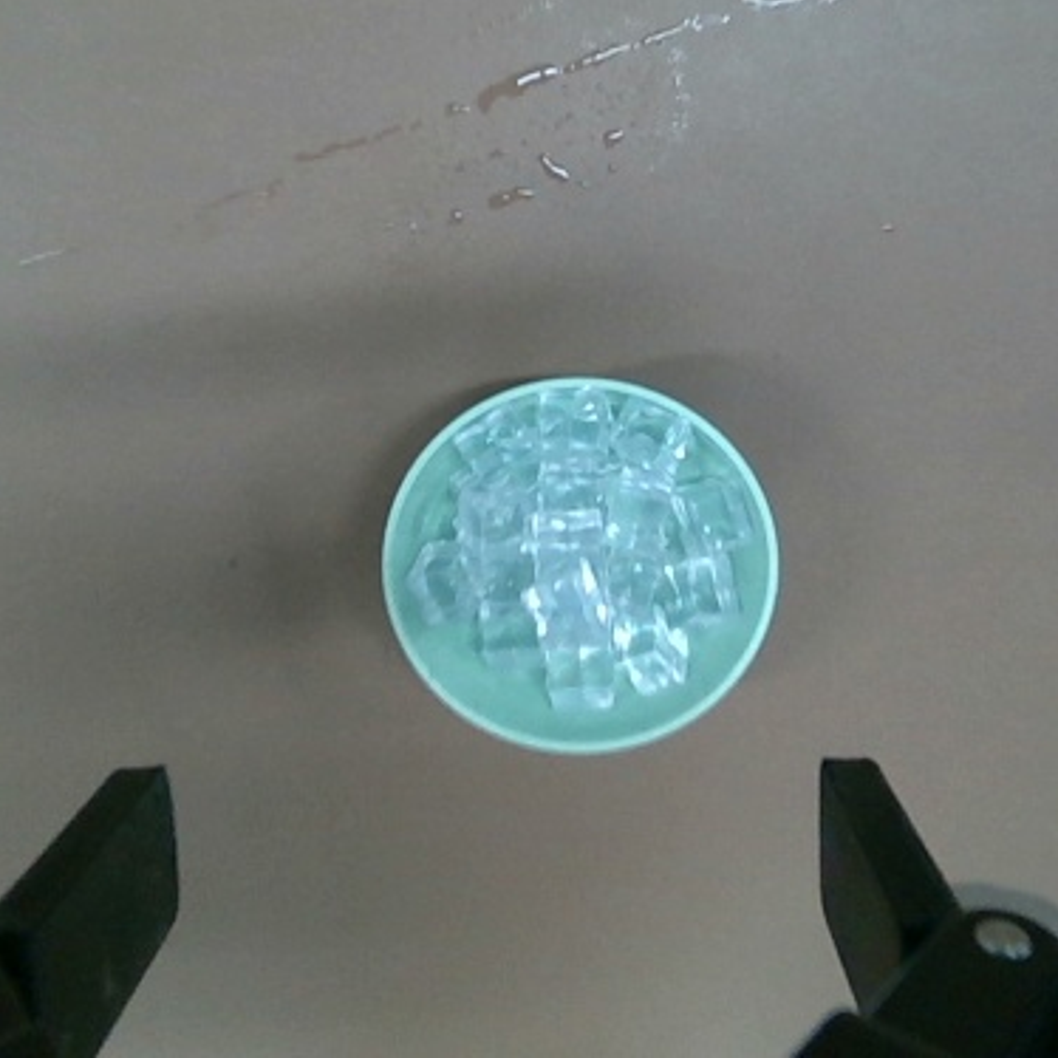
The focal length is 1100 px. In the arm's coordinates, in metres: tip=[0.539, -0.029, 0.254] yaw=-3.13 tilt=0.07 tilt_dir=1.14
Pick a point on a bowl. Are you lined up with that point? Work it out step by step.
Bowl: pixel (417, 581)
Spot straight below the gripper: (551, 441)
Error right in the image: about -0.047 m
Error up in the image: about -0.045 m
Image right, in the arm's axes = (cos(yaw), sin(yaw)) = (cos(-3.13), sin(-3.13)) = (-1.000, -0.012)
Image up, in the arm's axes = (-sin(yaw), cos(yaw)) = (0.012, -1.000)
Move = error right * image right + error up * image up = -0.047 * (-1.000, -0.012) + (-0.045) * (0.012, -1.000) = (0.046, 0.046) m
Target = tip + move = (0.539, -0.029) + (0.046, 0.046) = (0.585, 0.017) m
Distance to move = sqrt(0.046^2 + 0.046^2) = 0.065 m
Lined up (within 0.02 m)? 0.065 >= 0.02, so no
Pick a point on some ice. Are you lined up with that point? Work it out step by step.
Ice: pixel (578, 553)
Spot straight below the gripper: (551, 441)
Error right in the image: about 0.009 m
Error up in the image: about -0.039 m
Image right, in the arm's axes = (cos(yaw), sin(yaw)) = (cos(-3.13), sin(-3.13)) = (-1.000, -0.012)
Image up, in the arm's axes = (-sin(yaw), cos(yaw)) = (0.012, -1.000)
Move = error right * image right + error up * image up = 0.009 * (-1.000, -0.012) + (-0.039) * (0.012, -1.000) = (-0.009, 0.039) m
Target = tip + move = (0.539, -0.029) + (-0.009, 0.039) = (0.530, 0.010) m
Distance to move = sqrt((-0.009)^2 + 0.039^2) = 0.040 m
Lined up (within 0.02 m)? 0.040 >= 0.02, so no
